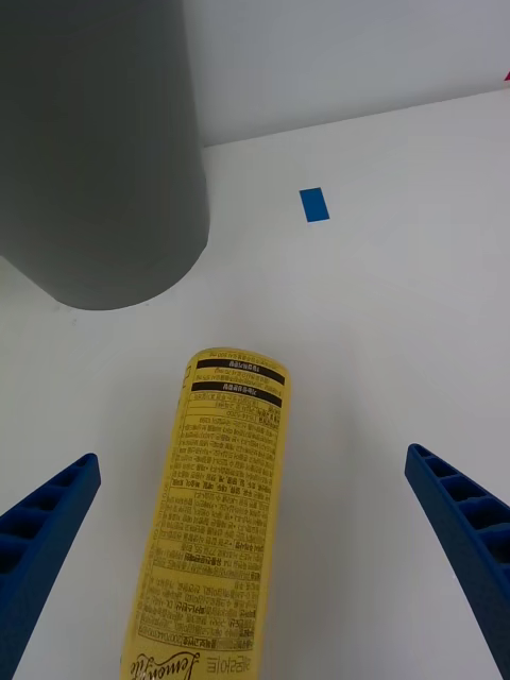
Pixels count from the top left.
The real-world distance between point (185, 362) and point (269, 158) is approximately 22 cm.
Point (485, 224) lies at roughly 33 cm from the camera.
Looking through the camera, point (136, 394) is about 29 cm away.
